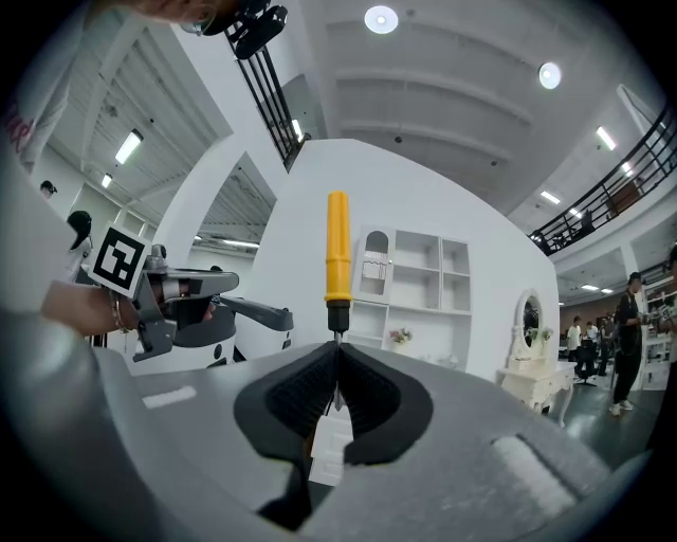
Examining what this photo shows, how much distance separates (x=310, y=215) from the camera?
174.1 cm

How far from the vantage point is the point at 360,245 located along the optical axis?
49.91 inches

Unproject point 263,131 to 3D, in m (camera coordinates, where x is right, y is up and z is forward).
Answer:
(-0.802, 1.472, 1.339)

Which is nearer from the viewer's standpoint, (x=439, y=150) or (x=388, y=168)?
(x=388, y=168)

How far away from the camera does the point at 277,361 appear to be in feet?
0.248

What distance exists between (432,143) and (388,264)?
4.579 meters

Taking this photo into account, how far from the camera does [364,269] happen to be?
1.210m

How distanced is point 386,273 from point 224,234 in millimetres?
4153

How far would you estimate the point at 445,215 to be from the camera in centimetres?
155.8

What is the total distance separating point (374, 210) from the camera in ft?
5.457

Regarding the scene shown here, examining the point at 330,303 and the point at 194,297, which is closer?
the point at 330,303

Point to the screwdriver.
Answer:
[336,249]

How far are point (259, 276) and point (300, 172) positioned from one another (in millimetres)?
1512

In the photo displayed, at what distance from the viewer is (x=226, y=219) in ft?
10.608

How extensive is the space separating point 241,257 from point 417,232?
445.3 centimetres

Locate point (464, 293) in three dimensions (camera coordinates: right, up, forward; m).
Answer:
(1.058, -0.221, 1.120)

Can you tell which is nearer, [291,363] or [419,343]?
[291,363]

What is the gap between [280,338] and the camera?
0.931 m
